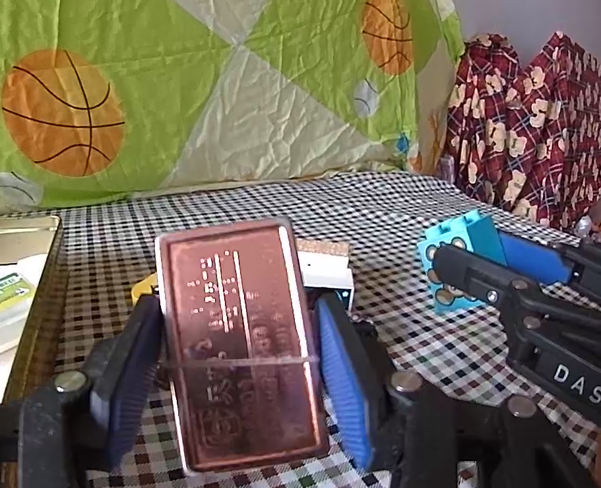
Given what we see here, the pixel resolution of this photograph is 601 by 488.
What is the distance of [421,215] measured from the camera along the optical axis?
53.2 centimetres

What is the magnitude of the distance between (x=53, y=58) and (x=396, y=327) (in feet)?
1.465

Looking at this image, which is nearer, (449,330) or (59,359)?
(59,359)

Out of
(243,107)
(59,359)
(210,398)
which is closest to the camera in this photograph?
(210,398)

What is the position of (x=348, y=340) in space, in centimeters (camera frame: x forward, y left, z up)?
(9.8, -1.2, -2.4)

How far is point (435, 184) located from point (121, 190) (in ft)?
1.622

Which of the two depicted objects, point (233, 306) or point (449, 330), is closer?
point (233, 306)

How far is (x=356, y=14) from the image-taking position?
23.20 inches

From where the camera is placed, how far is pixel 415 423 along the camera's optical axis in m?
0.071

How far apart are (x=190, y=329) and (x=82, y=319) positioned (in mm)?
194

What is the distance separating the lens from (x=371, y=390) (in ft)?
0.264

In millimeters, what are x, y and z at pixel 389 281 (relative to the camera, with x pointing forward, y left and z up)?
(351, -79, -34)

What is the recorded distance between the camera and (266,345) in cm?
10.9

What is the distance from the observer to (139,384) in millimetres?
86

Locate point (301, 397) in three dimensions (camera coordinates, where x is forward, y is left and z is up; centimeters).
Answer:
(10.6, -0.1, -4.3)

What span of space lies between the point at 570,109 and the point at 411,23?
501 millimetres

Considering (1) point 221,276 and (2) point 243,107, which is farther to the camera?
(2) point 243,107

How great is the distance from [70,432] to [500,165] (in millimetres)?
920

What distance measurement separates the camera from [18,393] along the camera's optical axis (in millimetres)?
128

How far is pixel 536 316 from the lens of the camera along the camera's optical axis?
128mm

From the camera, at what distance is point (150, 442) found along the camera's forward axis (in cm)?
16.9

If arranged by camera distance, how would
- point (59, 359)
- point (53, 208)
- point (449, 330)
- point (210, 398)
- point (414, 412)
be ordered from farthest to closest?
point (53, 208) → point (449, 330) → point (59, 359) → point (210, 398) → point (414, 412)
